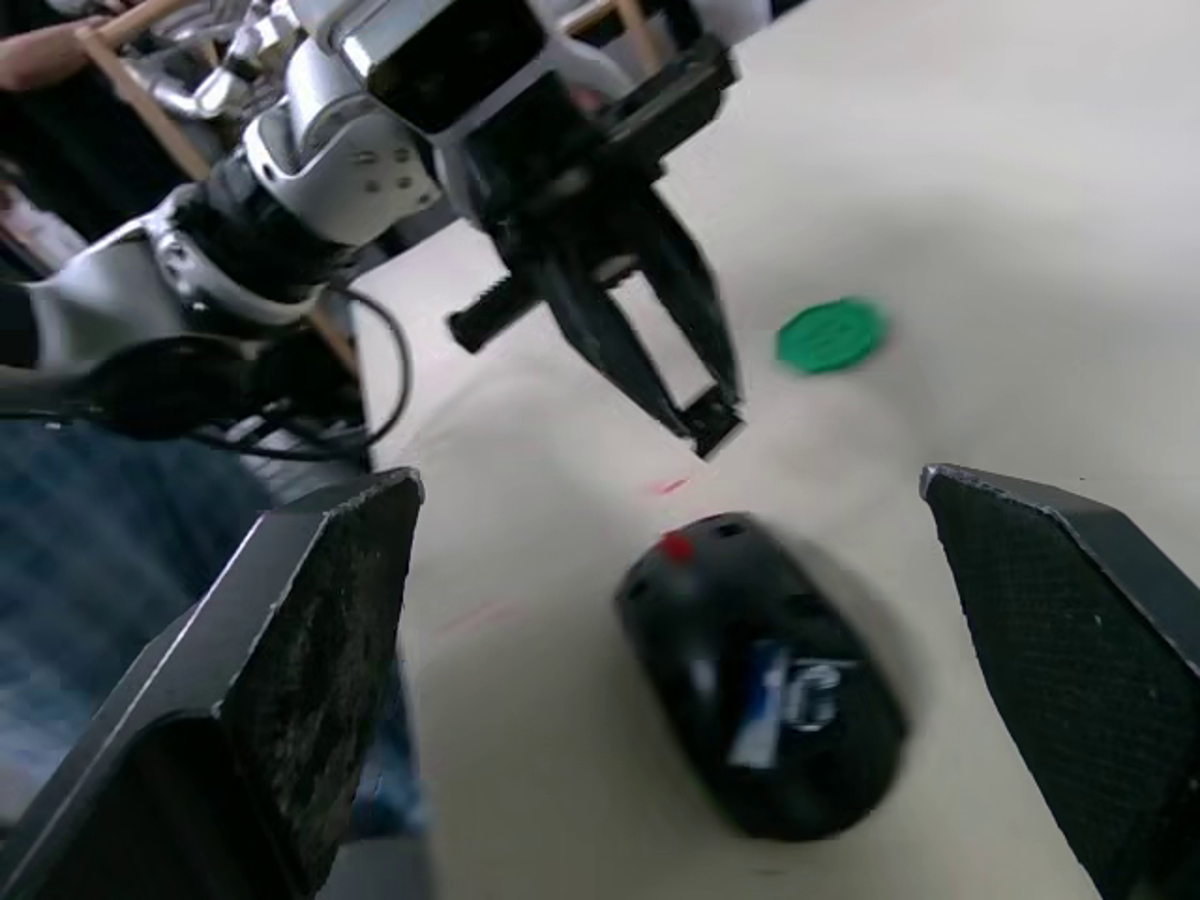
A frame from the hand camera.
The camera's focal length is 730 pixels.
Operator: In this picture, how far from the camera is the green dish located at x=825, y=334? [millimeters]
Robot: Roughly 317 millimeters.
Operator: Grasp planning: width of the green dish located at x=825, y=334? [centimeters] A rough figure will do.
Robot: Roughly 5 centimeters.
